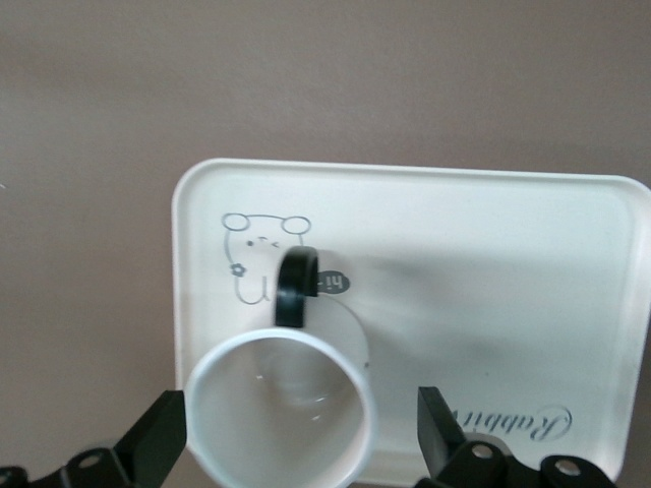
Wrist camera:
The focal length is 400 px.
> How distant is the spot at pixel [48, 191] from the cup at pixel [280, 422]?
Around 22.9 centimetres.
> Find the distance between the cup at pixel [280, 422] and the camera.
26.1 centimetres, roughly.
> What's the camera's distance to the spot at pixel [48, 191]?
The camera is 27.7 centimetres from the spot at pixel [48, 191].
